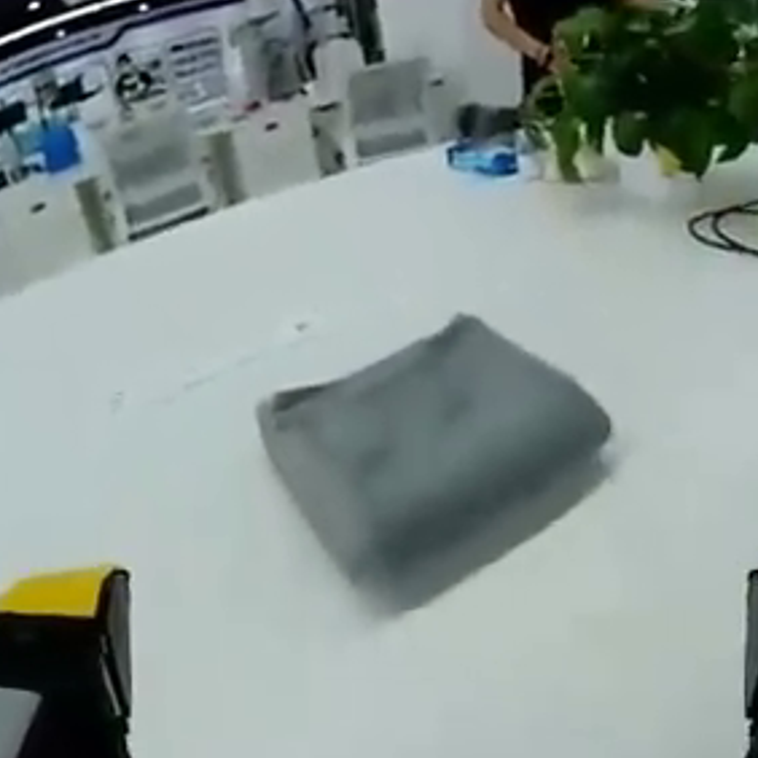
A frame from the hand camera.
From the image, the width of the grey towel is estimated at 19.3 cm.
In this photo, of the grey towel and the potted plant, the more distant one is the potted plant.
